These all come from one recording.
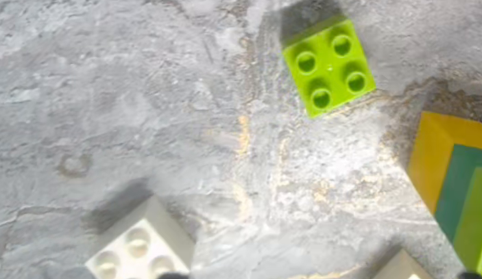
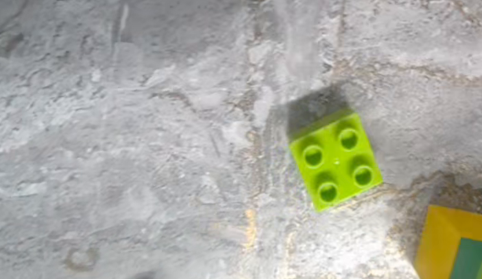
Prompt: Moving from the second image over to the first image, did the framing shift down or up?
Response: Down

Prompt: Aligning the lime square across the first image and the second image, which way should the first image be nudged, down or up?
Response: Down

